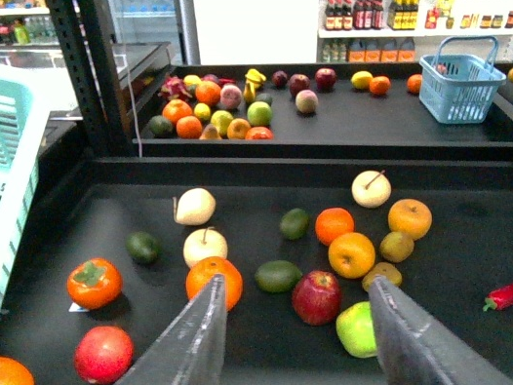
<question>Order the small blue basket and the green apple near [356, 327] by distance to the camera: which is closest?</question>
<answer>the green apple</answer>
<question>the red apple near [317, 296] how wide
Measure in meters.</question>
<answer>0.079 metres</answer>
<question>Is the frame post nearer the camera than the small yellow fruit, or is it the reverse?</question>
<answer>the frame post</answer>
<question>Compare the yellow fruits with the orange: which one is closer to the camera?</question>
<answer>the orange</answer>
